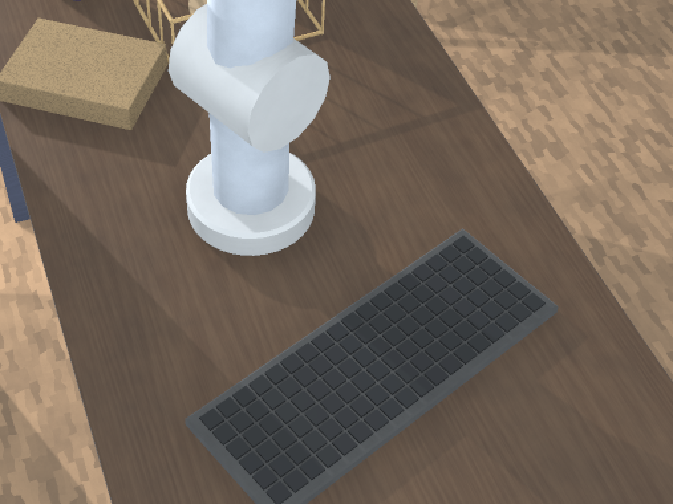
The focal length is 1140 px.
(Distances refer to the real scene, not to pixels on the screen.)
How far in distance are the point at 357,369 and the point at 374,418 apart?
0.054 meters

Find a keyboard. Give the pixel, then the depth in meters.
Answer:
(368, 374), 1.064 meters

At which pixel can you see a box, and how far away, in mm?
(82,73), 1281 mm

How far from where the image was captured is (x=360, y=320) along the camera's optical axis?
3.607 feet

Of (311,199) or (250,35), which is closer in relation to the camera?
(250,35)

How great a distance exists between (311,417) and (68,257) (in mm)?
315

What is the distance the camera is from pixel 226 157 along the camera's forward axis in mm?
1099

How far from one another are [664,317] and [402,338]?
1322 millimetres

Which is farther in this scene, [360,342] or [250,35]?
[360,342]

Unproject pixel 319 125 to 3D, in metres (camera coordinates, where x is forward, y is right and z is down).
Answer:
(1.291, -0.020, -0.144)

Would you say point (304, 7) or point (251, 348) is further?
point (304, 7)

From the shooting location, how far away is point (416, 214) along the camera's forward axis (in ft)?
3.976

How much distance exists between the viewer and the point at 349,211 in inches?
47.64

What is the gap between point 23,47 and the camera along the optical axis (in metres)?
1.306

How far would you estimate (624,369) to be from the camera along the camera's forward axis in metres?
1.099

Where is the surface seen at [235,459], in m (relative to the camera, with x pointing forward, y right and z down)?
(1.001, -0.089, 0.183)

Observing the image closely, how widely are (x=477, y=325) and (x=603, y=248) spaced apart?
1347 millimetres

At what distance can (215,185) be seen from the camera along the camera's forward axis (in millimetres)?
1151

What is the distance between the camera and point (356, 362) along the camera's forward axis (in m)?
1.072
